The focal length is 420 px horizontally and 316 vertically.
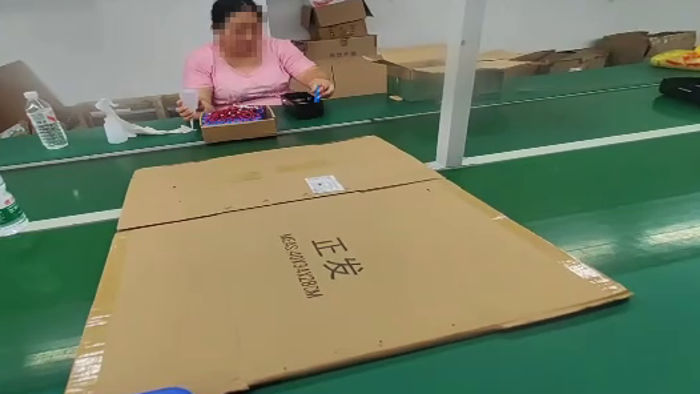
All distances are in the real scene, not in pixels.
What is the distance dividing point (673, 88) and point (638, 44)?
10.211 feet

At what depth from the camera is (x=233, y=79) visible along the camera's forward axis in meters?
1.447

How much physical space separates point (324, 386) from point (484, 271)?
0.273 meters

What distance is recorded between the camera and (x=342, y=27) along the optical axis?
279.8 centimetres

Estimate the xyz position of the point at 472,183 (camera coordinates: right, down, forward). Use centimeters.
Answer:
(22.5, -4.0, 84.3)

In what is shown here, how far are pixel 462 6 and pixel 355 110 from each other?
73.3 centimetres

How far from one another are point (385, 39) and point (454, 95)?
254.7 cm

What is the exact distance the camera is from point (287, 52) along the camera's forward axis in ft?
4.865

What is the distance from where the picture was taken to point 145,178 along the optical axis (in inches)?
34.16

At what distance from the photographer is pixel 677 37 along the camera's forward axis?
3811 millimetres

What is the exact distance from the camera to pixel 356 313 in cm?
51.9

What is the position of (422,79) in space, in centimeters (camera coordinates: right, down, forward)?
(24.5, -54.6, 145.1)

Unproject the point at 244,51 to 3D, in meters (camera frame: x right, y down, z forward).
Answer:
(-0.371, -0.678, 1.355)

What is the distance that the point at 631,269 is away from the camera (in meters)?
0.633

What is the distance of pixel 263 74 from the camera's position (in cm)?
147.2

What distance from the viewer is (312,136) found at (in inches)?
48.52
